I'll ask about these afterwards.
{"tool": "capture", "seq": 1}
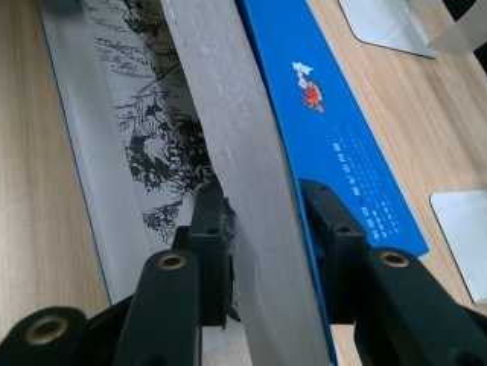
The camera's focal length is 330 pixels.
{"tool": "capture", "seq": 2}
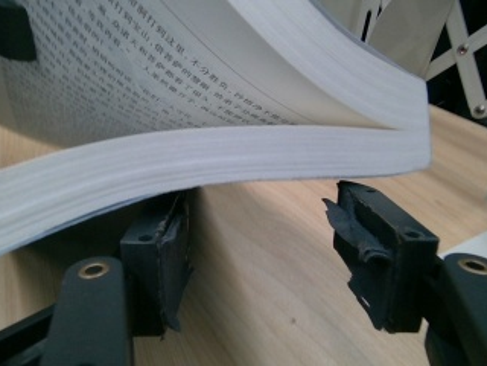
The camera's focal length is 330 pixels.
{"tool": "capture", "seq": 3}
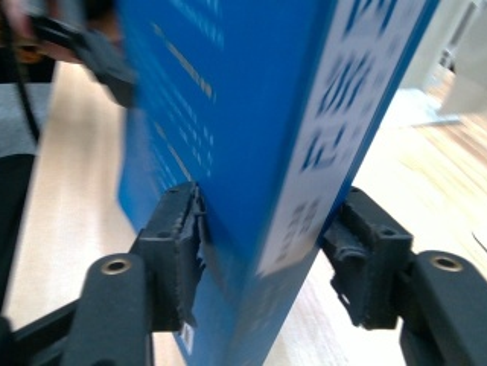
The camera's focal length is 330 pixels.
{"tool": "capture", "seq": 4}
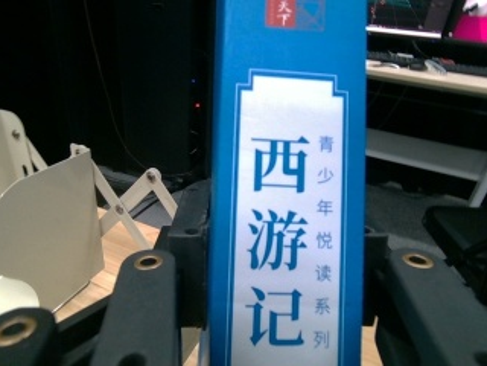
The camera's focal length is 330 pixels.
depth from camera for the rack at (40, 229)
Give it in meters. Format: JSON {"answer_m": 0.249}
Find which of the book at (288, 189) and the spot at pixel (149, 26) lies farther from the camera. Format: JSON {"answer": "spot at pixel (149, 26)"}
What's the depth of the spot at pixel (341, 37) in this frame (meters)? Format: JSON {"answer_m": 0.068}
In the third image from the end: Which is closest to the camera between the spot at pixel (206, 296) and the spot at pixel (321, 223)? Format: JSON {"answer": "spot at pixel (206, 296)"}
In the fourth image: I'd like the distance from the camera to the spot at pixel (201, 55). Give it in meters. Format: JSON {"answer_m": 1.529}
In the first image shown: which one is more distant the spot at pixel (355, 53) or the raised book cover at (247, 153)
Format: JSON {"answer": "spot at pixel (355, 53)"}
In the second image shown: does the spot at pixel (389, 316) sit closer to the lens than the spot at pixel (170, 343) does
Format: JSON {"answer": true}
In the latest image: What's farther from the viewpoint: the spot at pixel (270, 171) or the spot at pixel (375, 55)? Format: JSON {"answer": "spot at pixel (375, 55)"}
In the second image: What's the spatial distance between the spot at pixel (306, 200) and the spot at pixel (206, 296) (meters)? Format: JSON {"answer_m": 0.125}
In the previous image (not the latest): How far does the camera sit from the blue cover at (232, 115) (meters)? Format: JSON {"answer_m": 0.092}
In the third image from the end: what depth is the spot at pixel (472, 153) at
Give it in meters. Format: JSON {"answer_m": 0.363}
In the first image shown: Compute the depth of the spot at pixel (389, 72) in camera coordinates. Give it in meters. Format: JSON {"answer_m": 0.314}
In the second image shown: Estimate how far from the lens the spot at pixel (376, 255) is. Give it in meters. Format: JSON {"answer_m": 0.078}
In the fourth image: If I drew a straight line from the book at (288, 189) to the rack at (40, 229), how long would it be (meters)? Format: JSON {"answer_m": 0.248}
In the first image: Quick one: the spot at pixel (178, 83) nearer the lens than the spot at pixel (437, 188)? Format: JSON {"answer": true}
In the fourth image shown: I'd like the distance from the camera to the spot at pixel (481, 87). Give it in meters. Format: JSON {"answer_m": 1.164}
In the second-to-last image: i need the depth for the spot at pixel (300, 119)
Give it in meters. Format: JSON {"answer_m": 0.061}
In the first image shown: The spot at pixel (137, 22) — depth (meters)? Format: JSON {"answer_m": 0.176}
